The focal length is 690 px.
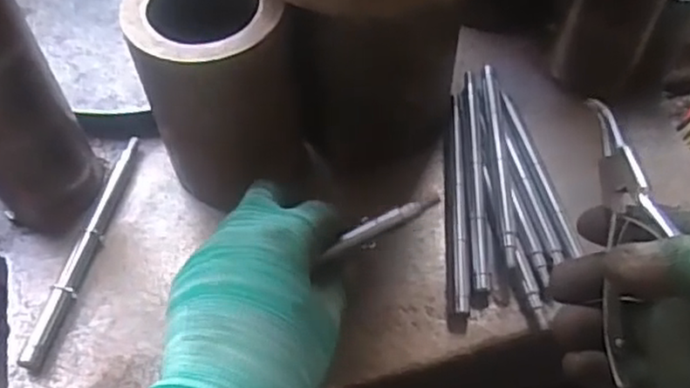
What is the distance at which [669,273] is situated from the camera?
287 millimetres

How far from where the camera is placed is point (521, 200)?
1.473 feet

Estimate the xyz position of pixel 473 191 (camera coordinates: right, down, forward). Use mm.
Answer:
(83, -2, 444)

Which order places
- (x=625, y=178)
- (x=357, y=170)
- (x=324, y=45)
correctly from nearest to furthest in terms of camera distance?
(x=625, y=178) → (x=324, y=45) → (x=357, y=170)

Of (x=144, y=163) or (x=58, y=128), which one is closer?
(x=58, y=128)

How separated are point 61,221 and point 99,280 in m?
0.063

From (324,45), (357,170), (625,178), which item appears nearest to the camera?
(625,178)

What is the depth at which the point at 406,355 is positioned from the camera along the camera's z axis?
400 mm

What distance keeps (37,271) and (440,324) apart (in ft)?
0.823

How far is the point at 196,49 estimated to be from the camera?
1.168 feet

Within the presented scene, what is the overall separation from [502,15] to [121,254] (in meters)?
0.337

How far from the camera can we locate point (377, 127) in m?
0.462

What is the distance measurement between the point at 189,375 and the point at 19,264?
7.00 inches

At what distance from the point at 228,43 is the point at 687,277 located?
0.244 metres

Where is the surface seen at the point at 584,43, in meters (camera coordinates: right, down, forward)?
(0.168, -0.106, 0.479)

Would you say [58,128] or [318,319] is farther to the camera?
[58,128]

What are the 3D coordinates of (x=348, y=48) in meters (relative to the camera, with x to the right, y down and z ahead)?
(0.002, -0.086, 0.411)

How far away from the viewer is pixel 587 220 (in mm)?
359

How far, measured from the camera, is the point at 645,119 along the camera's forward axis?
0.507 m

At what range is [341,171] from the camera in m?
0.479

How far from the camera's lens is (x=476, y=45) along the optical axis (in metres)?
0.549
